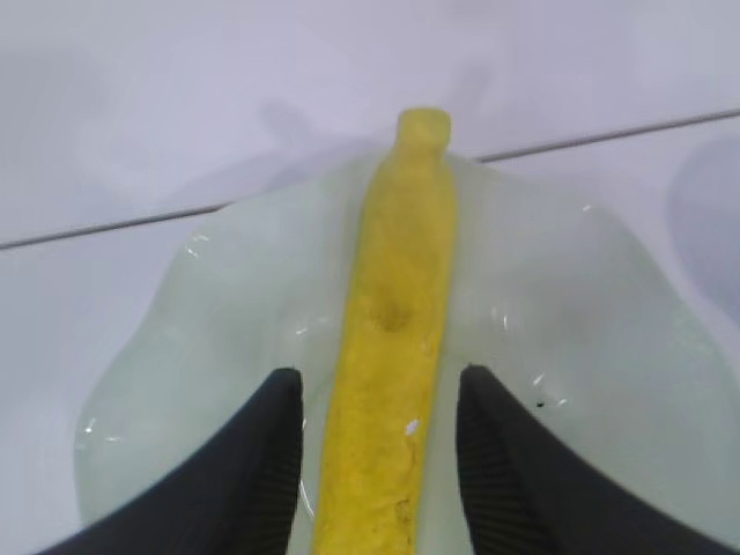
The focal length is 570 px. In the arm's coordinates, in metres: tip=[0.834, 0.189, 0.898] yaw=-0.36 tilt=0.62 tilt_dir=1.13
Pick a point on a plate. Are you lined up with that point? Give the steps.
Plate: at (563, 305)
Spot straight below the gripper: (366, 406)
Gap right in the picture ~ 0.078 m
Gap up in the picture ~ 0.038 m
Picture right, in the arm's axes = (cos(yaw), sin(yaw)) = (cos(-0.36), sin(-0.36)) = (0.936, -0.352)
Picture up, in the arm's axes = (-sin(yaw), cos(yaw)) = (0.352, 0.936)
Move = gap right * picture right + gap up * picture up = 0.078 * (0.936, -0.352) + 0.038 * (0.352, 0.936) = (0.086, 0.008) m
Goal = tip + move = (0.834, 0.189) + (0.086, 0.008) = (0.920, 0.197) m
Distance to move = sqrt(0.086**2 + 0.008**2) = 0.086 m
Lined up (within 0.02 m)? 0.086 >= 0.02, so no
